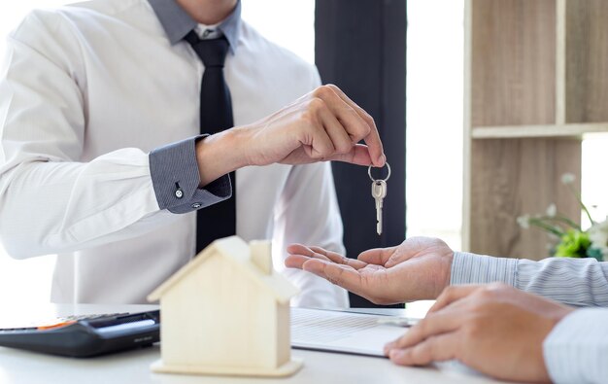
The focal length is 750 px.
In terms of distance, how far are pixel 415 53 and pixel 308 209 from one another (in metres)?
0.80

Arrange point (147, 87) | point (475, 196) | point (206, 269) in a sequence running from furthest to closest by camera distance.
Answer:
point (475, 196)
point (147, 87)
point (206, 269)

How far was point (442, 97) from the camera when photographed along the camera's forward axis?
8.58 feet

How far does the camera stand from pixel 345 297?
2084mm

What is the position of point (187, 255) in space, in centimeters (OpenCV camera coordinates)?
(-28, 15, 183)

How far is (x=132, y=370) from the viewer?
2.74 feet

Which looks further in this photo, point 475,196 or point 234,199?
point 475,196

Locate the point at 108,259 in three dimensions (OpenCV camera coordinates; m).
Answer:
(-0.47, 0.16, 1.78)

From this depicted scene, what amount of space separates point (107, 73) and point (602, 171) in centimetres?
155

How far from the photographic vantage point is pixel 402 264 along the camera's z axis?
1.26 meters

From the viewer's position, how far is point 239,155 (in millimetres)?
1346

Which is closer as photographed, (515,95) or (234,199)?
(234,199)

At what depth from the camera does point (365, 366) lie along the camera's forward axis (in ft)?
2.75

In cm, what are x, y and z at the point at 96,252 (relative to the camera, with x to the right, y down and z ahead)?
(-49, 14, 178)

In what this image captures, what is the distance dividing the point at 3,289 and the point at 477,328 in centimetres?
214

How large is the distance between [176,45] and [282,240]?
63cm

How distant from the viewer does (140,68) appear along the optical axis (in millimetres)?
1827

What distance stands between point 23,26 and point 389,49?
1.22 metres

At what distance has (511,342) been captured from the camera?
30.2 inches

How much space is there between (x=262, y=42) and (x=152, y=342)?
4.33 feet

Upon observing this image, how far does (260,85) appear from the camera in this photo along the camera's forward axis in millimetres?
2006

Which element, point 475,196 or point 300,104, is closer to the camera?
point 300,104

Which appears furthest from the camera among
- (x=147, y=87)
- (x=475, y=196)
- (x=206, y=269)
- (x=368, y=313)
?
(x=475, y=196)
